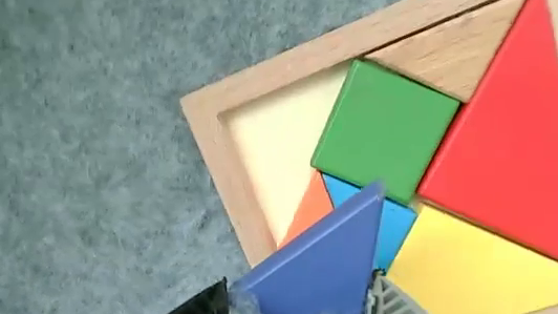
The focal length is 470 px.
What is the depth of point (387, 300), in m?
0.116
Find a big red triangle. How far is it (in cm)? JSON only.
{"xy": [517, 153], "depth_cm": 14.8}
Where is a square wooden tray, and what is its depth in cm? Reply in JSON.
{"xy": [202, 121], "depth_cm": 15.7}
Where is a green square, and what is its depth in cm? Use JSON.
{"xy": [386, 129], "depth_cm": 14.9}
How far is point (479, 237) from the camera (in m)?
0.157
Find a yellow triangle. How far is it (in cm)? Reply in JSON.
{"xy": [480, 278], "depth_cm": 16.1}
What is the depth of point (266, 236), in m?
0.167
